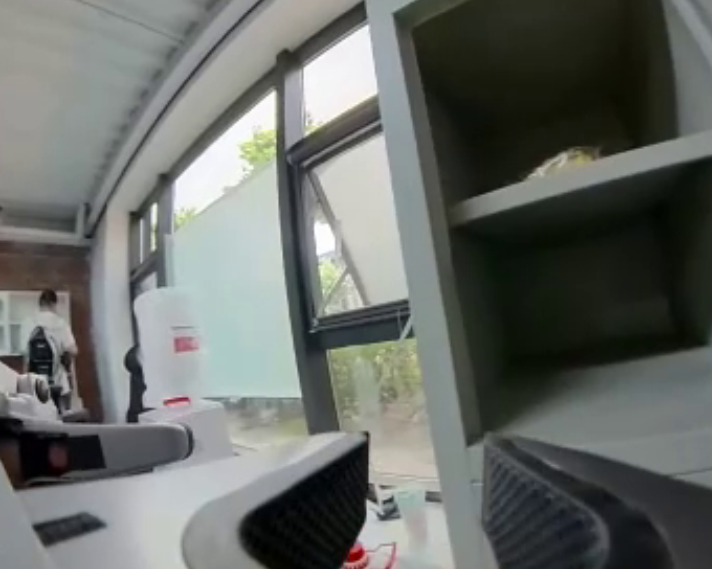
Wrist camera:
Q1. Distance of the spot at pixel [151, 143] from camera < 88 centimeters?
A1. no

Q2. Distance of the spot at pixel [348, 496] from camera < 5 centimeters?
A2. no

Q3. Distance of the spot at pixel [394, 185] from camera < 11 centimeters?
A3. no

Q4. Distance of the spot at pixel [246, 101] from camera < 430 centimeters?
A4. yes

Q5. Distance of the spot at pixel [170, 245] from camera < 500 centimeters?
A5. yes

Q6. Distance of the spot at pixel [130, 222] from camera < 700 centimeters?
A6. yes

